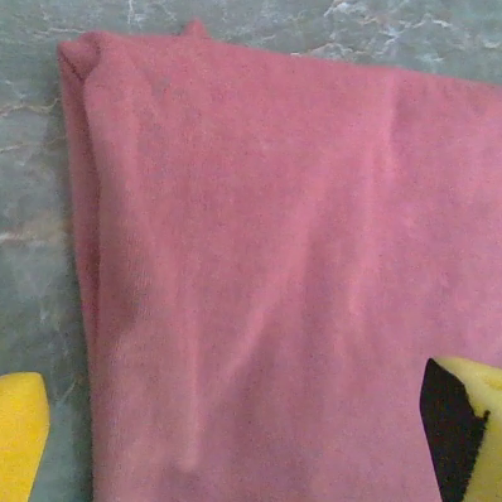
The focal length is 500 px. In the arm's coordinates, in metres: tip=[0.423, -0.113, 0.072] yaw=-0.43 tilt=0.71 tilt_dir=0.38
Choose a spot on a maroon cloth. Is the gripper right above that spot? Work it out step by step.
Maroon cloth: pixel (300, 227)
Where the gripper would land: (153, 340)
Error right in the image ≈ 0.047 m
Error up in the image ≈ 0.028 m
Image right, in the arm's axes = (cos(yaw), sin(yaw)) = (cos(-0.43), sin(-0.43)) = (0.909, -0.417)
Image up, in the arm's axes = (-sin(yaw), cos(yaw)) = (0.417, 0.909)
Move = error right * image right + error up * image up = 0.047 * (0.909, -0.417) + 0.028 * (0.417, 0.909) = (0.054, 0.006) m
Target = tip + move = (0.423, -0.113) + (0.054, 0.006) = (0.477, -0.107) m
Length of the move = sqrt(0.054^2 + 0.006^2) = 0.054 m
Lined up (within 0.02 m)? 0.054 >= 0.02, so no
